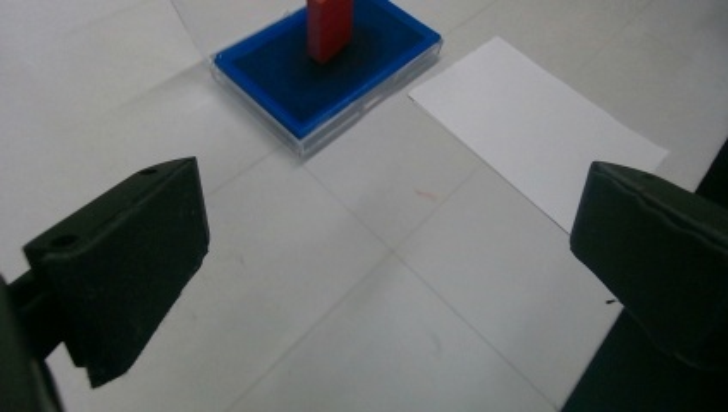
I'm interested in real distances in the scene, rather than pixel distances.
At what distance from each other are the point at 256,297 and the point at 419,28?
211 millimetres

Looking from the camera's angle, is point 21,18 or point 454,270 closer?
point 454,270

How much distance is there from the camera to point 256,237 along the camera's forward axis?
0.641 feet

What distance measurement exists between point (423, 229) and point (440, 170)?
4.2 centimetres

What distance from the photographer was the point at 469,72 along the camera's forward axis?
0.881ft

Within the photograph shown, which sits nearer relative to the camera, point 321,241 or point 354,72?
point 321,241

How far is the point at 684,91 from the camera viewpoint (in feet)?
0.936

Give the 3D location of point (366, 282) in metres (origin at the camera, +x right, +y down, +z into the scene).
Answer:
(0.001, 0.039, 0.190)

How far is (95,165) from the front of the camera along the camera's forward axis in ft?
0.676

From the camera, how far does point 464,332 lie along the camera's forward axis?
183 mm

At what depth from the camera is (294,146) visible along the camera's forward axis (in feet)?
0.720

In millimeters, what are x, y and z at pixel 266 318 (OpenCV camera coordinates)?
(-46, 53, 177)

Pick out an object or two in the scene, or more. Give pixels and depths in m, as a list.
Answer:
- blue-lined case (332, 72): 0.236 m
- red block (330, 28): 0.227 m

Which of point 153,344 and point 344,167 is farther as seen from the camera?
point 344,167

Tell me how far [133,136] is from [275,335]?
0.476ft

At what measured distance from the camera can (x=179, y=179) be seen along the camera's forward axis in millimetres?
77

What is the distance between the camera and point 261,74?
0.230 m

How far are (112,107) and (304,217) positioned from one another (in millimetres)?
140
